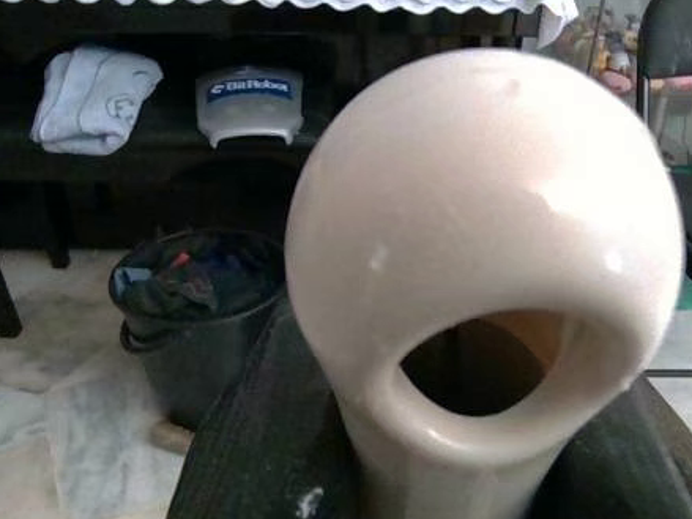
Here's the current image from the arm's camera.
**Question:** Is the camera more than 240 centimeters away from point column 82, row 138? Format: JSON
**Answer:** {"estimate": false}

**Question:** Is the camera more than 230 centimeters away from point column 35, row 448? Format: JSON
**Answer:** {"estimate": false}

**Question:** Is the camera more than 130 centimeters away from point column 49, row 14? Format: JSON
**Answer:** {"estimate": false}

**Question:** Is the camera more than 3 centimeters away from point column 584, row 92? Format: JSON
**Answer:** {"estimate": true}

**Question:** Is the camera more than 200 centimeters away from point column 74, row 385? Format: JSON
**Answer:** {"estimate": false}

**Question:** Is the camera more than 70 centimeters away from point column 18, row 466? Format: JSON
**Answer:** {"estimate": true}

